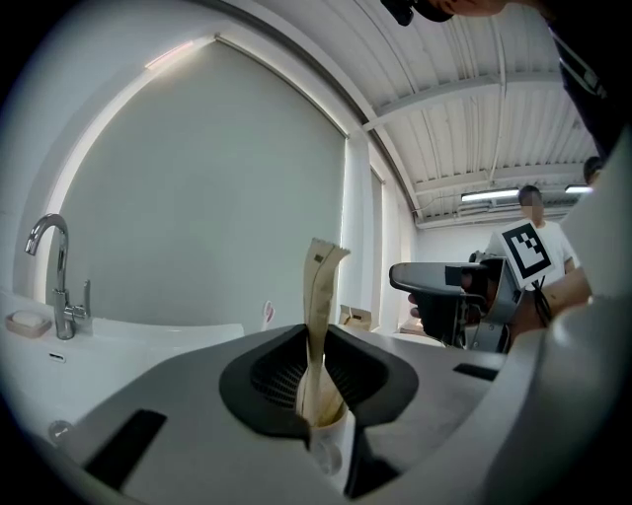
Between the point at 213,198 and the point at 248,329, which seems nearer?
the point at 213,198

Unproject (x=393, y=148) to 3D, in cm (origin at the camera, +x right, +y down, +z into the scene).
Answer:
(103.5, -139.2, 160.2)

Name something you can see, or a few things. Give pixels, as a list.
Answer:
- beige wrapped toothbrush packet [321,295]

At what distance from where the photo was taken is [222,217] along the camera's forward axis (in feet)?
1.946

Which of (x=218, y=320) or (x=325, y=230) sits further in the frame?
(x=325, y=230)

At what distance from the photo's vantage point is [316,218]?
1.036 metres

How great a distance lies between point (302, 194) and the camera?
0.951m

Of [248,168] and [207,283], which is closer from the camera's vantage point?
[207,283]

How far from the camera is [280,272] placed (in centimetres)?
81.2

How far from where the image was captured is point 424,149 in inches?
65.16

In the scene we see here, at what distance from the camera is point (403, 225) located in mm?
2468

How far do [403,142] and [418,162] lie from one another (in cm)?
52.1

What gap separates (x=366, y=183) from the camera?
1297mm

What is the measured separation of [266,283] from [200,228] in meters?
0.404

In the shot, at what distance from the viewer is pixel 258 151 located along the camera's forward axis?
0.712m

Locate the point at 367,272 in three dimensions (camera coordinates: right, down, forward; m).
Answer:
(0.428, 0.160, 1.172)

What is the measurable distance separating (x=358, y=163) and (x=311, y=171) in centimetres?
60.7

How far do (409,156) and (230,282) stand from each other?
2768 mm
